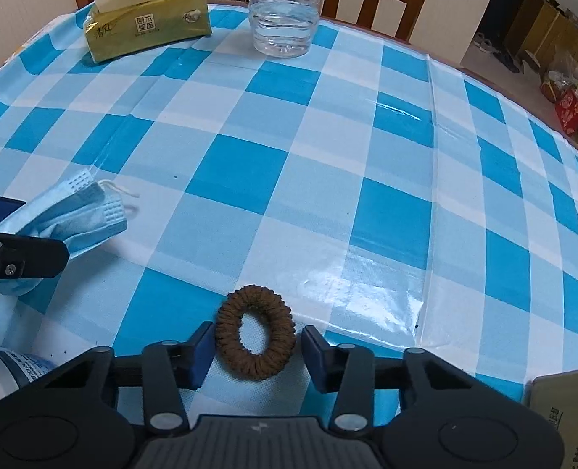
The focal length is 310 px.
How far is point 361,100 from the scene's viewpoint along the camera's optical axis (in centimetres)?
26.4

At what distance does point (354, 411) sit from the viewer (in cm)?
6.0

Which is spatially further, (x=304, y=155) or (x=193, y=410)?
(x=304, y=155)

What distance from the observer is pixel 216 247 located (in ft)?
0.612

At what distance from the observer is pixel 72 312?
0.512 ft

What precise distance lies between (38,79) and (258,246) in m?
0.353

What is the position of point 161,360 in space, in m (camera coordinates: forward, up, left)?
(0.080, -0.036, 0.037)

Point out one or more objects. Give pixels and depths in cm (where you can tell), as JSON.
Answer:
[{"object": "brown hair tie", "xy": [256, 332]}, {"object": "tablecloth", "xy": [354, 147], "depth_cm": 23.5}]

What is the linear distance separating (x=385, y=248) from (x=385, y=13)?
6.194 feet

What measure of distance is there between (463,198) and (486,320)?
9.9 centimetres

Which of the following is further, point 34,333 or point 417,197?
point 417,197

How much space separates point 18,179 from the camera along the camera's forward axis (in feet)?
0.632

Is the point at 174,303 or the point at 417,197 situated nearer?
the point at 174,303

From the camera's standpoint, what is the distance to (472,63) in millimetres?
1919

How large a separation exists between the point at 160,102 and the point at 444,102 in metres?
0.283

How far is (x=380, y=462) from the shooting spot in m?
0.043

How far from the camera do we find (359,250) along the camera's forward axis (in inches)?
7.74

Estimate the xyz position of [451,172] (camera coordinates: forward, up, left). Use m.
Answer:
(0.240, 0.055, -0.140)
